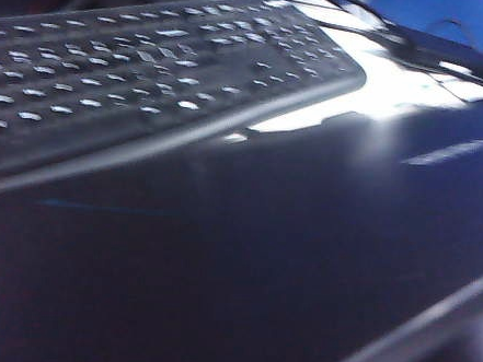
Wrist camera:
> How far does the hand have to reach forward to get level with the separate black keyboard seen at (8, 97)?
Around 21.6 centimeters to go.
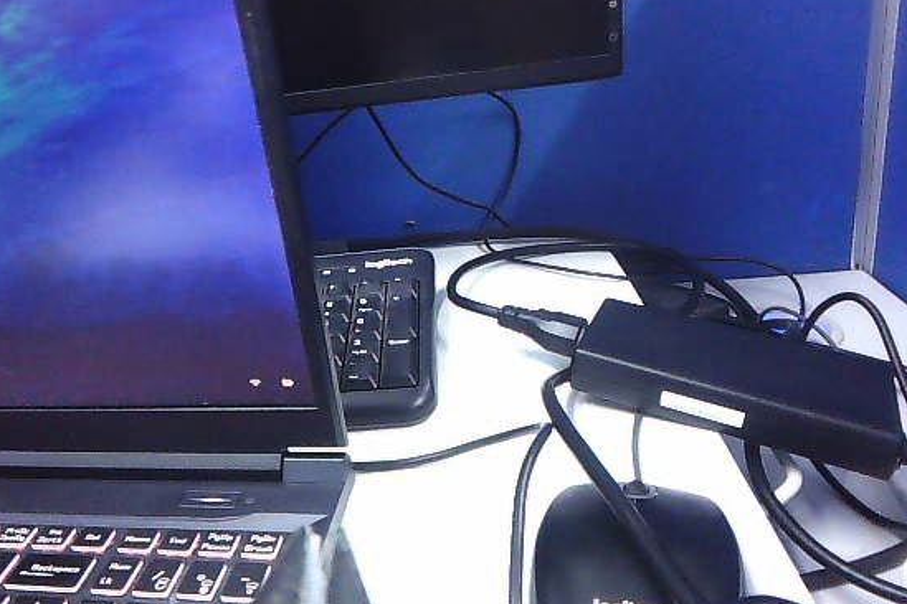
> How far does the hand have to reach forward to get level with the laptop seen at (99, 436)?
Around 15.8 centimeters to go.
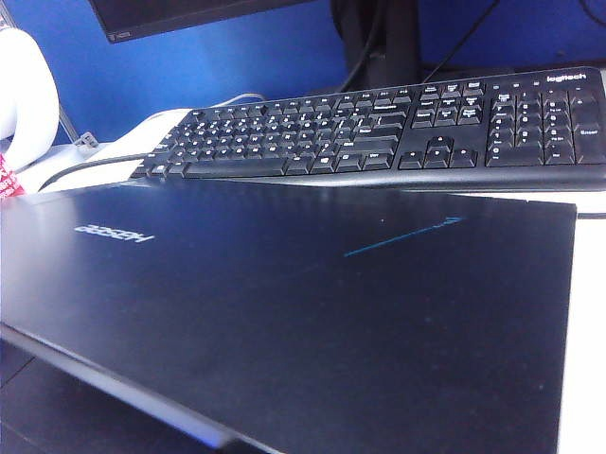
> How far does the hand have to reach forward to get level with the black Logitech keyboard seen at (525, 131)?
Around 26.1 centimeters to go.
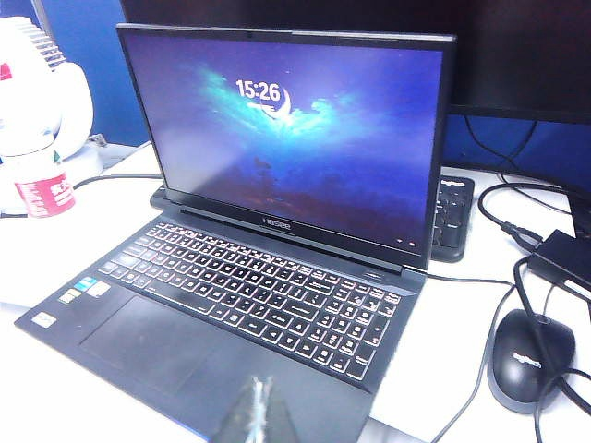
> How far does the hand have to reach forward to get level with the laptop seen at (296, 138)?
Around 33.8 centimeters to go.
